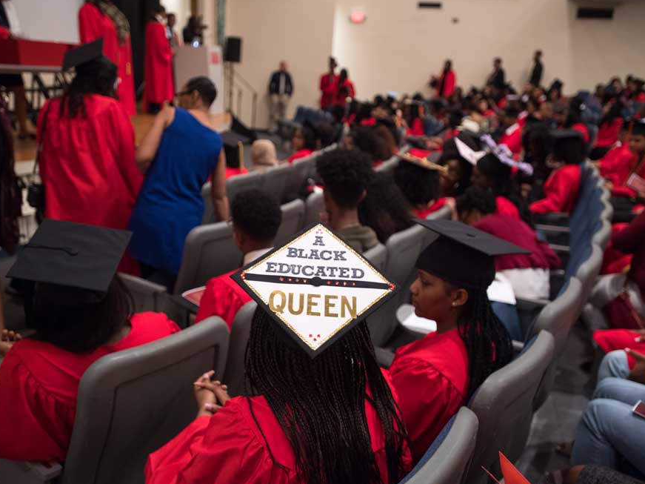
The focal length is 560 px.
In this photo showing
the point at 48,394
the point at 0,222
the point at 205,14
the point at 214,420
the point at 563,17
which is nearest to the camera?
the point at 214,420

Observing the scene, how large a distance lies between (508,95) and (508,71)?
4757 mm

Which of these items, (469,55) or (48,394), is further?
(469,55)

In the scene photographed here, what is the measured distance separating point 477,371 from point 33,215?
3928mm

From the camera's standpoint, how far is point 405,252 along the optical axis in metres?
2.60

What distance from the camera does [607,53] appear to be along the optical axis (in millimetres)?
15489

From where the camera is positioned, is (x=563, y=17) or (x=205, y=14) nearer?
(x=205, y=14)

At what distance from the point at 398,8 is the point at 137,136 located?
10442 millimetres

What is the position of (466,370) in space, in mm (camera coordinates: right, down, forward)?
(386, 343, 1505)

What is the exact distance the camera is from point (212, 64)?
10419mm

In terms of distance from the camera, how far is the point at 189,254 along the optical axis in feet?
7.71

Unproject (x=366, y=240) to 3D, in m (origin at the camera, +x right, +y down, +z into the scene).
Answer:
(0.20, -0.01, 2.49)

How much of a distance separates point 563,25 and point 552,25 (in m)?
0.32

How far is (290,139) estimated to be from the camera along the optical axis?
10.8m

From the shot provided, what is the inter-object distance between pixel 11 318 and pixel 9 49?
115 inches

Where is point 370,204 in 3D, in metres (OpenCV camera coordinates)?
(0.26, -0.20, 3.06)

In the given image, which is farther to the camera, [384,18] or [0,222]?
[384,18]

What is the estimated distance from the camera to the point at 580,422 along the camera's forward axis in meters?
1.91

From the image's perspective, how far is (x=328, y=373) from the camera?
106 centimetres

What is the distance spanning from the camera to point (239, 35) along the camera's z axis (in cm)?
1263

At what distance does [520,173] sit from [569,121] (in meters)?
2.20

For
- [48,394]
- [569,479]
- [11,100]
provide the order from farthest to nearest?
1. [11,100]
2. [569,479]
3. [48,394]

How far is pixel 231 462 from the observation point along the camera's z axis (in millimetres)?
988
